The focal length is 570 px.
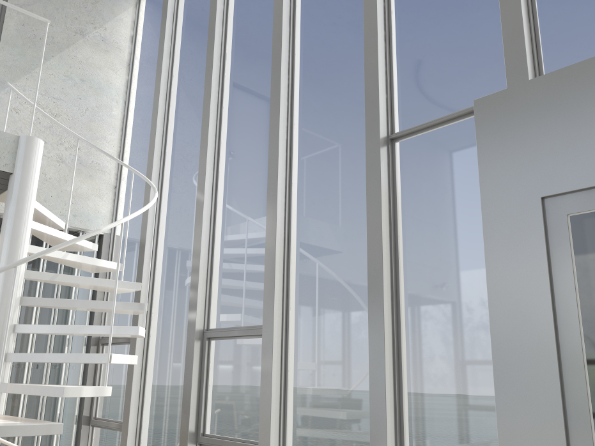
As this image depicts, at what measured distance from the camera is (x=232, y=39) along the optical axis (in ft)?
16.6

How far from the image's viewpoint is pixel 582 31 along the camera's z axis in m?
2.74

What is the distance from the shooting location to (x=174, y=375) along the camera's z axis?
4.69 meters

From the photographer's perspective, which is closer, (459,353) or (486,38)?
(459,353)

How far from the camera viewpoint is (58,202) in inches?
223

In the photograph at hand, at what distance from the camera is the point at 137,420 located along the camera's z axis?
4.90 meters

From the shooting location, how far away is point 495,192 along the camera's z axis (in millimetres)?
2779

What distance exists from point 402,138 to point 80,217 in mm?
3759

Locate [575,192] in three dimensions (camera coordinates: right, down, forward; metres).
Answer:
(1.23, -0.14, 2.52)

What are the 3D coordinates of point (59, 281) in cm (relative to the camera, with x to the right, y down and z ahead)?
(-181, 44, 430)

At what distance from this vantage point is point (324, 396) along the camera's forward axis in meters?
3.47

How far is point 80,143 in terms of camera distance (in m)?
5.95

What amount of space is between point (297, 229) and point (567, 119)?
190 centimetres

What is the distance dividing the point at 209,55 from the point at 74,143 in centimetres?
187

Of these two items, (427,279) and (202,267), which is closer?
(427,279)

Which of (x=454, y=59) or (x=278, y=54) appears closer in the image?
(x=454, y=59)

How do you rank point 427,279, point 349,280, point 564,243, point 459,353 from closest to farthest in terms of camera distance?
point 564,243 < point 459,353 < point 427,279 < point 349,280

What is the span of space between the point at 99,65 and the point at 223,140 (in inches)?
92.6

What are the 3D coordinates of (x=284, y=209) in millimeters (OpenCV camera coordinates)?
(-91, -98, 4021)

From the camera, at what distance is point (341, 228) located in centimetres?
364

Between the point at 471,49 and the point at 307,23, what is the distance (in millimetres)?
1548

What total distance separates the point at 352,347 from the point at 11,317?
2414mm

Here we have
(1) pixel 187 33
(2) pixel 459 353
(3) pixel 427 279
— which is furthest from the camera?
(1) pixel 187 33
